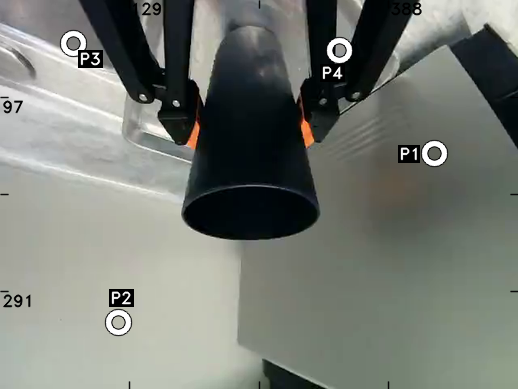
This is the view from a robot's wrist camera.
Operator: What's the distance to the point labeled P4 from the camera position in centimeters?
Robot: 21.0 cm
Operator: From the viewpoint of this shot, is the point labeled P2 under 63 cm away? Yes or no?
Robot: yes
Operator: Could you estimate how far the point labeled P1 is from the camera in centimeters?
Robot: 16.1 cm
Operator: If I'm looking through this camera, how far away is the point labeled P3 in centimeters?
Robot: 22.2 cm
